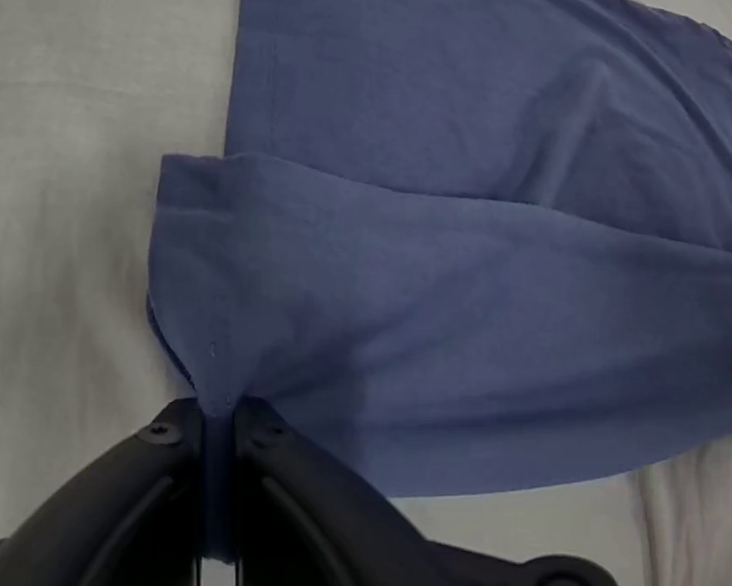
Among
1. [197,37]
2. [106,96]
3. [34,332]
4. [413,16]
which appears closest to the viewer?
[34,332]

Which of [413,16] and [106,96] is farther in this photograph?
[413,16]

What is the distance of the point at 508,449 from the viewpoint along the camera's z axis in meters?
0.18

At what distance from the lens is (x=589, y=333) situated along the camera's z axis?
0.20m

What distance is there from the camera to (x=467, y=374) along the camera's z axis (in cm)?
17.7

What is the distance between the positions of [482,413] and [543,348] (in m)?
0.04

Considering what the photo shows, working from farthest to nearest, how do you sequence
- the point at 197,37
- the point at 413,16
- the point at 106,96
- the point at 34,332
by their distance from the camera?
the point at 413,16 > the point at 197,37 > the point at 106,96 > the point at 34,332

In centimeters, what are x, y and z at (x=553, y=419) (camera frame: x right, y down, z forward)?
(7.8, 5.2, 18.6)

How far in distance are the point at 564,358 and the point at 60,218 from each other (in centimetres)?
21.0

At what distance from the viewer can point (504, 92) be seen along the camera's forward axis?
0.811 feet

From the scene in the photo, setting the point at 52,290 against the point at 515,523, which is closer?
the point at 52,290

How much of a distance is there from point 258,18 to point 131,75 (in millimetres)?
77

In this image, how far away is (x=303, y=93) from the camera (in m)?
0.21

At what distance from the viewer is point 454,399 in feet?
0.57

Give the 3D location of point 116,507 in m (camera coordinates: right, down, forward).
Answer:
(-0.037, 0.036, 0.064)

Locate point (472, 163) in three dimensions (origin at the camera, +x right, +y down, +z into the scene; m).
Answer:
(0.053, -0.059, 0.221)

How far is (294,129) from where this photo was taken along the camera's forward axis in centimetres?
19.8

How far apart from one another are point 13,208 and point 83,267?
0.130 ft

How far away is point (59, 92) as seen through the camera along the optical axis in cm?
16.2

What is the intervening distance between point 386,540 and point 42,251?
15.2cm

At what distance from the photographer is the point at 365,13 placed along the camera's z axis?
23.8 cm

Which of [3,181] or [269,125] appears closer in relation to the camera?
[3,181]

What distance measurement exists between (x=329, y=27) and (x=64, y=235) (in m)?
0.17
